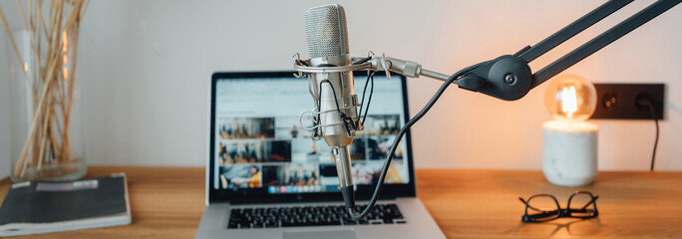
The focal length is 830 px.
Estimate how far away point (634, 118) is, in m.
1.66
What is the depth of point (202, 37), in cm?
163.7
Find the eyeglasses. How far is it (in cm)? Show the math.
Position in the image: (555, 211)
Edges: (525, 209), (595, 204)
Size in pixels = sqrt((595 - 525)^2 + (209 - 204)^2) = 70 px
Actual size ≈ 12.0 cm
Depth = focal length * actual size / size in pixels = 830 * 12.0 / 70 = 142.3 cm
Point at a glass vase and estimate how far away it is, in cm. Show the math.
Position in the image: (44, 109)
Edges: (34, 33), (50, 178)
Size in pixels = sqrt((50 - 34)^2 + (178 - 33)^2) = 146 px
Actual size ≈ 26.9 cm
Depth = focal length * actual size / size in pixels = 830 * 26.9 / 146 = 152.9 cm
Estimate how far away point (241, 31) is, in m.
1.64
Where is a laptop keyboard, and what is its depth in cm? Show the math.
Position in the image: (309, 217)
Edges: (229, 219), (401, 215)
Size in pixels = sqrt((401 - 229)^2 + (219 - 215)^2) = 172 px
Actual size ≈ 28.2 cm
Depth = focal length * actual size / size in pixels = 830 * 28.2 / 172 = 136.1 cm
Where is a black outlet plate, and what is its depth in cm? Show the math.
Position in the image: (629, 101)
Edges: (597, 102), (664, 100)
Size in pixels = sqrt((664 - 597)^2 + (102 - 100)^2) = 67 px
Actual size ≈ 13.4 cm
Depth = focal length * actual size / size in pixels = 830 * 13.4 / 67 = 166.0 cm
